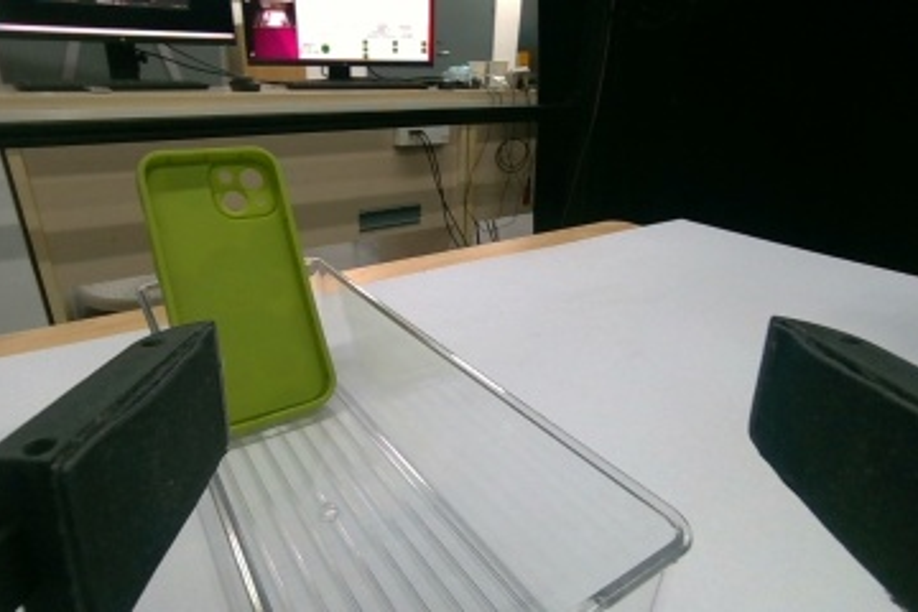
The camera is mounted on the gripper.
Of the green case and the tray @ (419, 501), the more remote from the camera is the green case.
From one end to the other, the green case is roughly 154 mm.
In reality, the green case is 74 mm wide.
